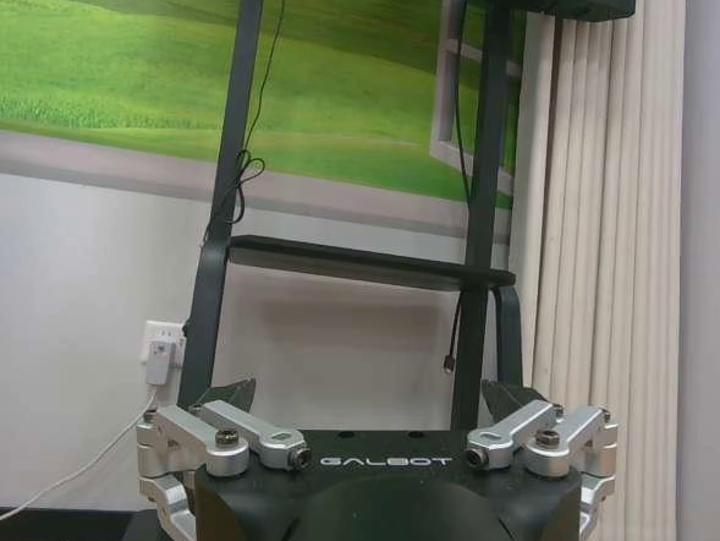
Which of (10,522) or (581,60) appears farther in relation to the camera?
(581,60)

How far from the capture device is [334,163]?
1.055m

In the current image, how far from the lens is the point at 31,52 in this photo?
0.936 m

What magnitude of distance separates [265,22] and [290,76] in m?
0.125

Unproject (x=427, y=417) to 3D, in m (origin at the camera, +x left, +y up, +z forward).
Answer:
(-0.148, -0.327, 1.059)

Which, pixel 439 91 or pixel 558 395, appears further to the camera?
pixel 439 91

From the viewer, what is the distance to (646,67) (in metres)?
1.081

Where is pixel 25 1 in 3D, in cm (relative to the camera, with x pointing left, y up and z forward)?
(66.8, 53.6, 94.1)

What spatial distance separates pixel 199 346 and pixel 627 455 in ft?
2.889

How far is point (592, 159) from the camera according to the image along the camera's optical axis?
1.036 metres

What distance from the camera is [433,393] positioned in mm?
1067

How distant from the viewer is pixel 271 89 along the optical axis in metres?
1.037

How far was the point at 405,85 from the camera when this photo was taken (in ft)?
3.629

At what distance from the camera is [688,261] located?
3.517 ft

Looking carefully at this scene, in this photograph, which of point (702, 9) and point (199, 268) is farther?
point (702, 9)

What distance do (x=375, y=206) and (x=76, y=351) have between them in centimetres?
68.0

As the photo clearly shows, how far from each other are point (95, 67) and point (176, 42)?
171 millimetres

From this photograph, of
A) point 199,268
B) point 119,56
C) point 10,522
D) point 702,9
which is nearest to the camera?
point 199,268

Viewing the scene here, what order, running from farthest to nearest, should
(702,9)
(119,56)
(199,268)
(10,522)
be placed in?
(702,9) > (119,56) > (10,522) > (199,268)

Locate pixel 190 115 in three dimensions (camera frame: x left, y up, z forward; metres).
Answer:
(0.356, 0.324, 0.996)

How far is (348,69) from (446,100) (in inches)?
9.37

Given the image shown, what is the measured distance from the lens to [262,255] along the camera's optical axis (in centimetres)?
76.4

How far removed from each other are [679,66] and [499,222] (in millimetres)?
525
